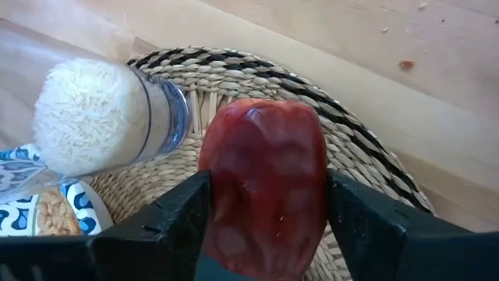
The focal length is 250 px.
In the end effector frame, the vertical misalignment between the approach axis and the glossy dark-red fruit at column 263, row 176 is 1.1cm up.
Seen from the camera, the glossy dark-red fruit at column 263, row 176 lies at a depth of 9.2cm.
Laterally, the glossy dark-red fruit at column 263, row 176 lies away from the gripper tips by 0.5cm left.
